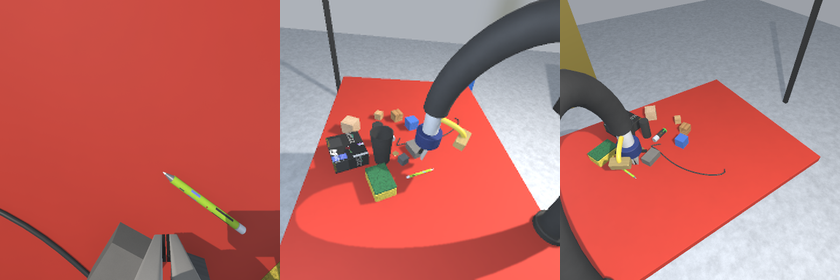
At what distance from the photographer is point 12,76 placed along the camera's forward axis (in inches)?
6.16

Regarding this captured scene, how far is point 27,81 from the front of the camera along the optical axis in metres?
0.155

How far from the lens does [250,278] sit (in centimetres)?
15.6

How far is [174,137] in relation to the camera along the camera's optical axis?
144 millimetres

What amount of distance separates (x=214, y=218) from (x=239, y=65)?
0.136 m

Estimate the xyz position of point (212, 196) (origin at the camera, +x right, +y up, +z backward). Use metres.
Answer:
(0.067, -0.053, -0.148)

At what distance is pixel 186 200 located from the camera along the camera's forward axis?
152mm

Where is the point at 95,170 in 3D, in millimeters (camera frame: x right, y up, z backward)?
(-40, -28, -160)

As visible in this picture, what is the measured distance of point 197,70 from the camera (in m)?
0.132

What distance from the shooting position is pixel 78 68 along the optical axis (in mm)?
147

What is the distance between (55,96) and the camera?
0.154 m

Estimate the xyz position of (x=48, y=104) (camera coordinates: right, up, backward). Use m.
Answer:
(-0.079, 0.031, -0.156)

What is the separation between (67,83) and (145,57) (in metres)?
0.070

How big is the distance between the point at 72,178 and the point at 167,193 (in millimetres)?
90

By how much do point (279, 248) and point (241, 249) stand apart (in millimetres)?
35

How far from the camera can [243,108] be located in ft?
0.431
